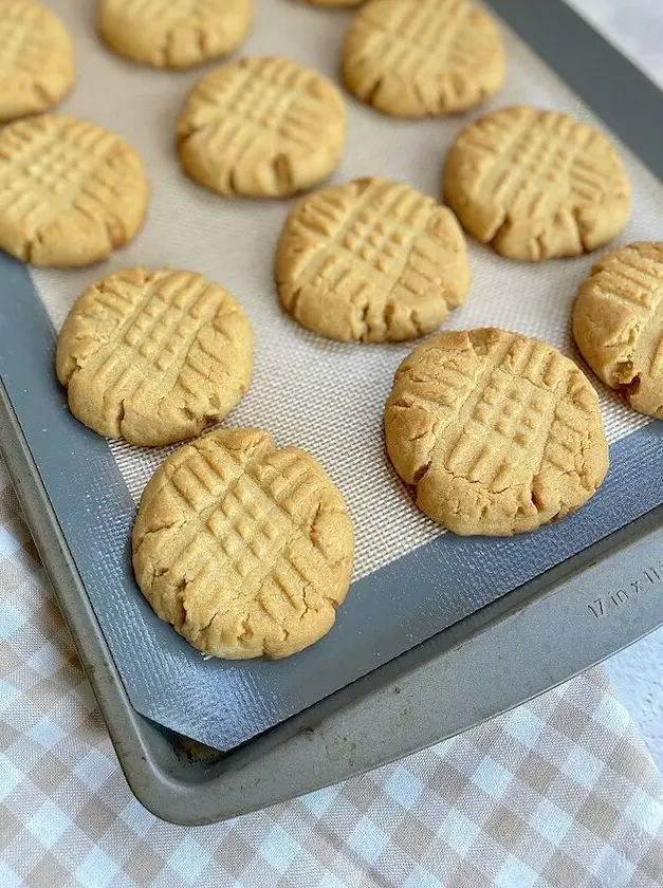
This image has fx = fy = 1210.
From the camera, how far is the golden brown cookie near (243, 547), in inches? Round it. About 13 inches
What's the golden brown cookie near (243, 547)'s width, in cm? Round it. About 6 centimeters
